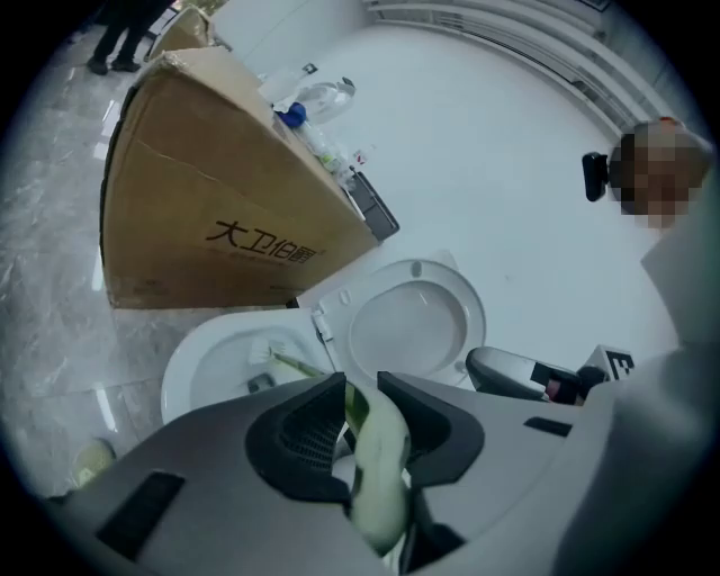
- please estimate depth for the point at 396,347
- 414 mm
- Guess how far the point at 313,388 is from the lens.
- 84 mm
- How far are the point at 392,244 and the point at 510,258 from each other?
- 490 mm
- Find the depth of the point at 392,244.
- 693 mm
